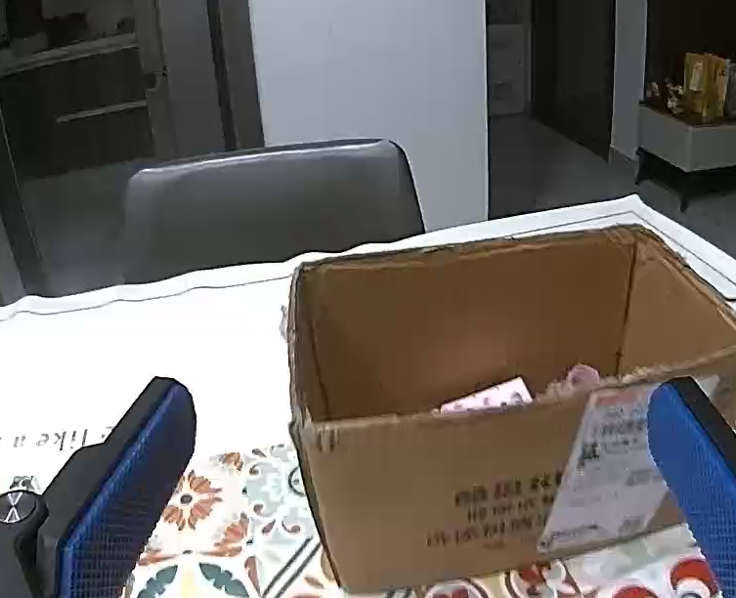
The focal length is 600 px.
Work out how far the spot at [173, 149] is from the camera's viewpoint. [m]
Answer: 1.618 m
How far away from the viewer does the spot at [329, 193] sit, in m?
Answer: 0.711 m
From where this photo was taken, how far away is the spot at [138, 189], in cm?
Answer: 68.5 cm
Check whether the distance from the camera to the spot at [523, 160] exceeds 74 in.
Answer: yes
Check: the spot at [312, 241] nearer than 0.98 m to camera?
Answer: yes
